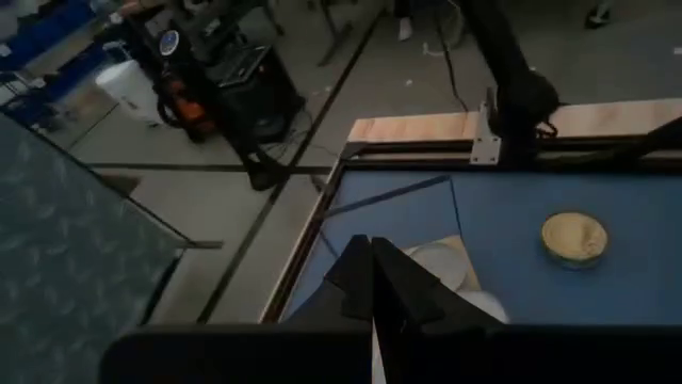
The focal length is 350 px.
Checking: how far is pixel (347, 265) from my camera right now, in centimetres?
8.4 cm.
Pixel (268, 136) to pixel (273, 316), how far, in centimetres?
209.9 cm.
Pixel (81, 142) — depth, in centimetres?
407.8 cm.
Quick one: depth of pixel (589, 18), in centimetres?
217.4 cm.
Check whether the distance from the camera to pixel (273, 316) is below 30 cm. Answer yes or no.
No.
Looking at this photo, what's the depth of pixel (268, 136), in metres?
2.563 m.
